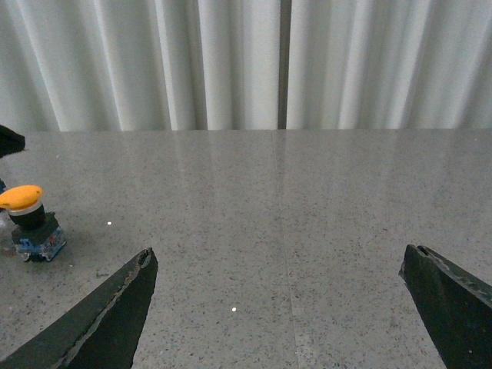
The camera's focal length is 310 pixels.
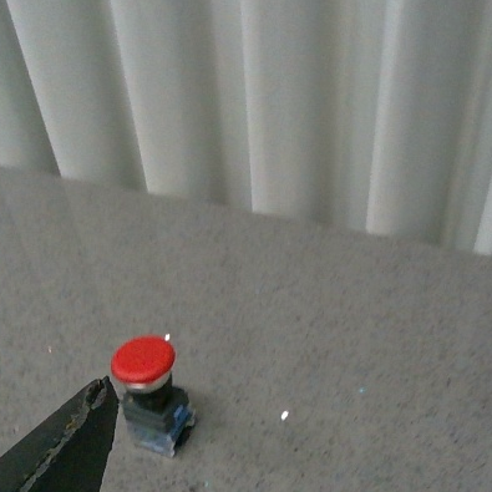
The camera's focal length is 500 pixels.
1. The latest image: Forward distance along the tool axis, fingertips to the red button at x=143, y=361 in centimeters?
~15 centimeters
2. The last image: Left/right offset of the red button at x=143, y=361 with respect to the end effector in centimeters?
left by 8 centimeters
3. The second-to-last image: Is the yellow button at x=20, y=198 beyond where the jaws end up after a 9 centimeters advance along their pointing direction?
yes
